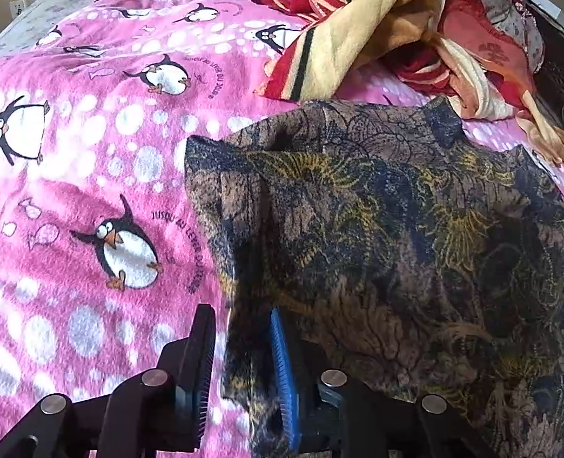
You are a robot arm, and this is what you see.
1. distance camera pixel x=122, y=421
5.8 cm
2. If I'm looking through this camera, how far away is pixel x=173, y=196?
18.8 cm
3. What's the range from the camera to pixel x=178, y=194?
19.0 cm
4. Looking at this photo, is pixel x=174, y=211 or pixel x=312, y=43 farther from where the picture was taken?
Pixel x=312, y=43
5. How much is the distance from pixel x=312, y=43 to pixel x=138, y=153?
15.6 cm
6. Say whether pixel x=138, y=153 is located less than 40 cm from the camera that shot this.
Yep
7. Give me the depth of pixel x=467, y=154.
24.7 cm
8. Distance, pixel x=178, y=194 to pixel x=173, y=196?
0.4 cm
